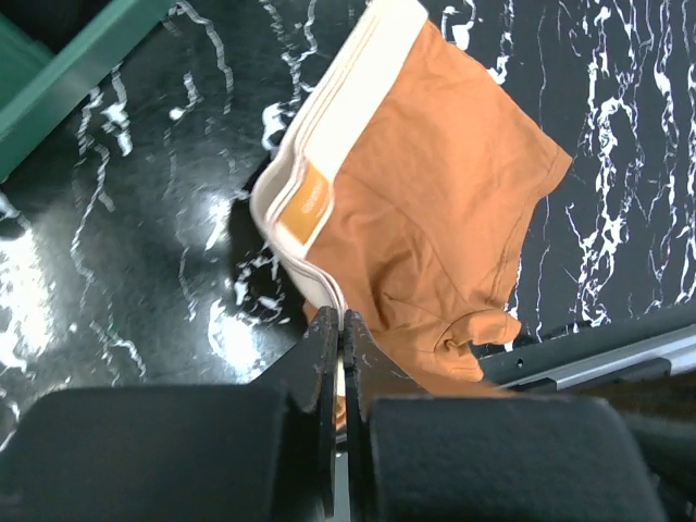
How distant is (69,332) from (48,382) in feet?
0.097

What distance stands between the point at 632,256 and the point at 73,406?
0.498 meters

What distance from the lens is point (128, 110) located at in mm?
230

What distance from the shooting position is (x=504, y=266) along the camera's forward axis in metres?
0.352

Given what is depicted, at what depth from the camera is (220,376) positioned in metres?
0.270

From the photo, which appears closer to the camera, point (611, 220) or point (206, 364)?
point (206, 364)

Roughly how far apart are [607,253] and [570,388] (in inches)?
5.33

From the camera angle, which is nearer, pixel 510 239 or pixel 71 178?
pixel 71 178

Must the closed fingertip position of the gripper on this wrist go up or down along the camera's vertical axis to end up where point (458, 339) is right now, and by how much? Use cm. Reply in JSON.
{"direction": "down", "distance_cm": 3.8}

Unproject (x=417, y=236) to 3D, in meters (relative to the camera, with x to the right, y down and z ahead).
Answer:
(0.049, -0.021, 0.311)

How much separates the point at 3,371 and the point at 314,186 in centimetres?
19.4

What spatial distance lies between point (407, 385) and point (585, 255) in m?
0.379

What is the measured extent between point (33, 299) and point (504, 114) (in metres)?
0.339

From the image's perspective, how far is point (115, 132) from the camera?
0.229 metres

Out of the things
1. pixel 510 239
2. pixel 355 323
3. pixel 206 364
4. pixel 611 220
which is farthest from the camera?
pixel 611 220

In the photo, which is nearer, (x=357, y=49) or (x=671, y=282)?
(x=357, y=49)

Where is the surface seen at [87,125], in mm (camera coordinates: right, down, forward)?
(-139, -74, 223)

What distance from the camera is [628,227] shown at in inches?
16.37

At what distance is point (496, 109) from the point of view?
0.327 meters

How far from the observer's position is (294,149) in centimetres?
25.2

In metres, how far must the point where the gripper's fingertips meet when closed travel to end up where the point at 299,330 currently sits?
0.145

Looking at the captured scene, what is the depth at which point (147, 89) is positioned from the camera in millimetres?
233

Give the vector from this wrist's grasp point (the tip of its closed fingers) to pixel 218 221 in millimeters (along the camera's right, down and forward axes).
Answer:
(-78, -46, 108)

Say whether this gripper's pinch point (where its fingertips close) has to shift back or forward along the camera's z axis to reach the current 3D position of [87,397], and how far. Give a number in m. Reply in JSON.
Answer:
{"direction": "back", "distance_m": 0.115}

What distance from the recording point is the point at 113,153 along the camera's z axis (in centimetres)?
23.0

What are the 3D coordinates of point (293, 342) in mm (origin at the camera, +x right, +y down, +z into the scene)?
(-38, 52, 287)

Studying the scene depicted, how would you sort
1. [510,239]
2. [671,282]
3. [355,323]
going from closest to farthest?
[355,323] → [510,239] → [671,282]
